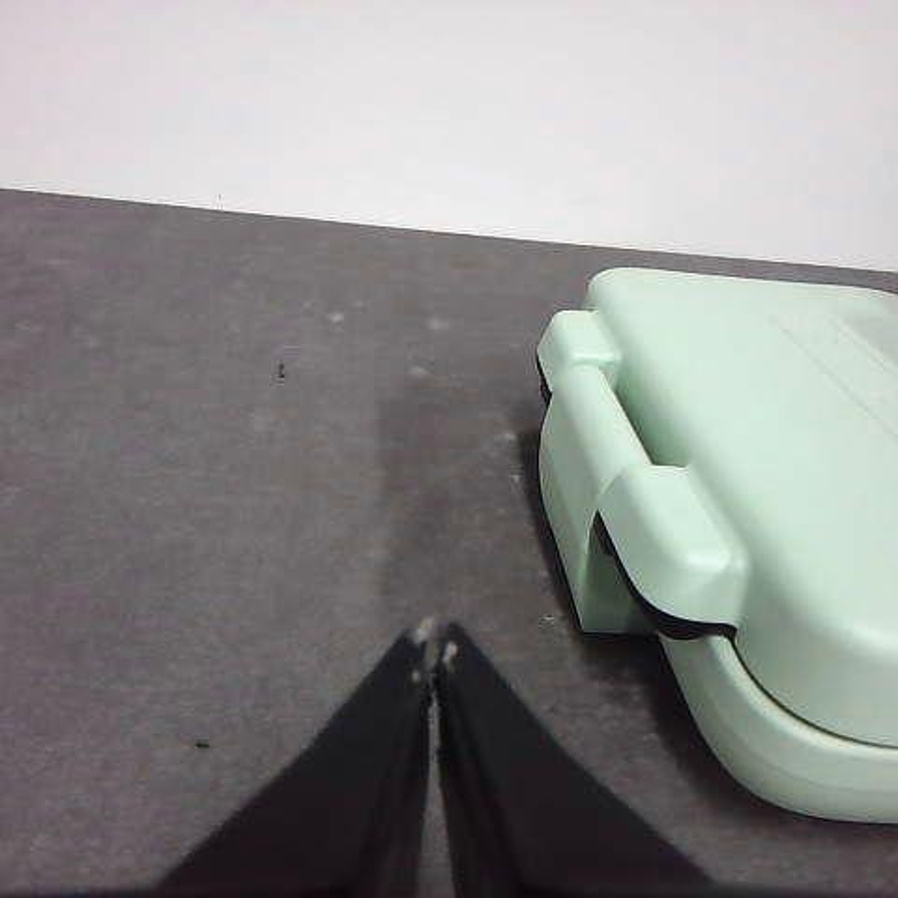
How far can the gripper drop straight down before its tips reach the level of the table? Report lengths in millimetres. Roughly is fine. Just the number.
123

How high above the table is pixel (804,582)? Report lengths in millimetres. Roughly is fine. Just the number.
84

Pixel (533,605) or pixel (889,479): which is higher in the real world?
pixel (889,479)

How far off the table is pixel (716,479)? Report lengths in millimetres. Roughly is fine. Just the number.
82

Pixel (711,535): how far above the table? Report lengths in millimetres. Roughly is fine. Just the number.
79

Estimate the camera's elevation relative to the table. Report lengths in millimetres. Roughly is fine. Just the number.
212

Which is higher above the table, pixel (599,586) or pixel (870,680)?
pixel (870,680)

